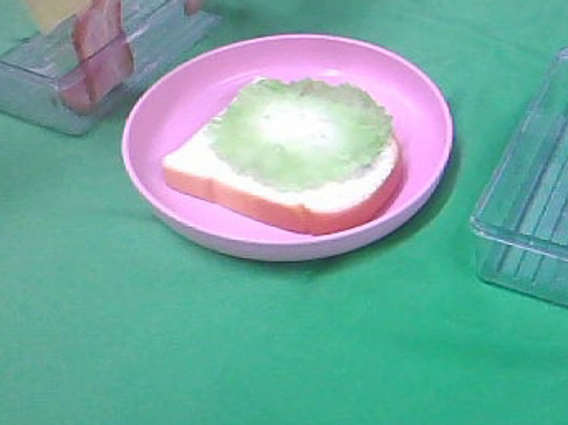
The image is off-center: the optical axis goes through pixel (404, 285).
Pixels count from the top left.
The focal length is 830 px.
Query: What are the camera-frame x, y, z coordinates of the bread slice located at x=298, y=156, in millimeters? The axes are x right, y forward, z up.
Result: (-64, 504, 78)
